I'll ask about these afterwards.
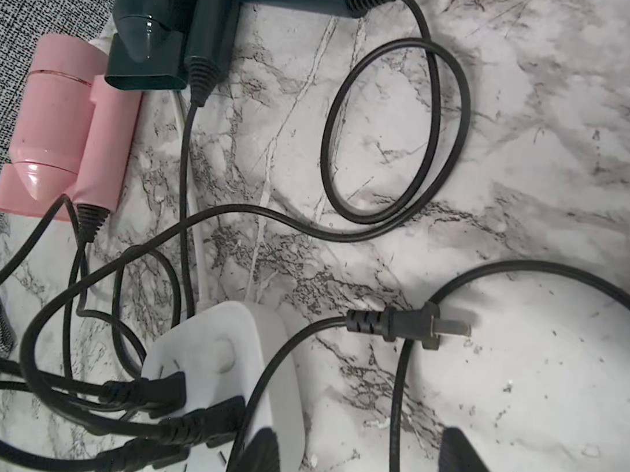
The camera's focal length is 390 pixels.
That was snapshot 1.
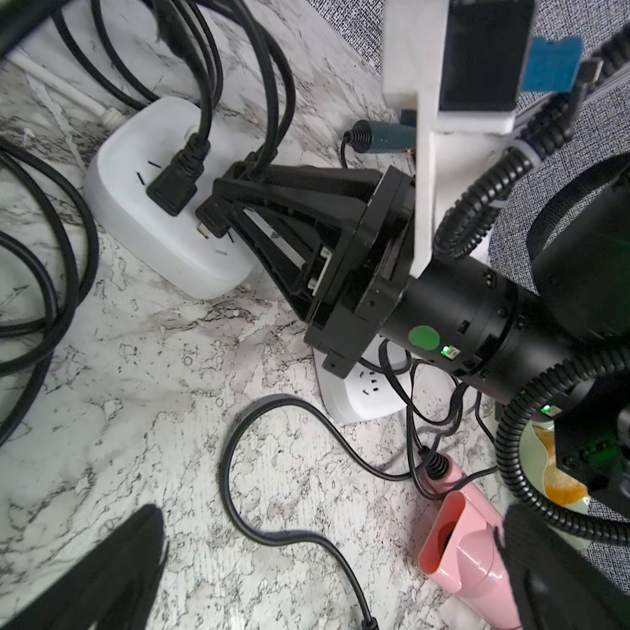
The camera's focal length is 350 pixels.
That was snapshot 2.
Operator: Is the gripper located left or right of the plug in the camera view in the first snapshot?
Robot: left
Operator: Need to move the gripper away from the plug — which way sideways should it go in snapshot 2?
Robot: right
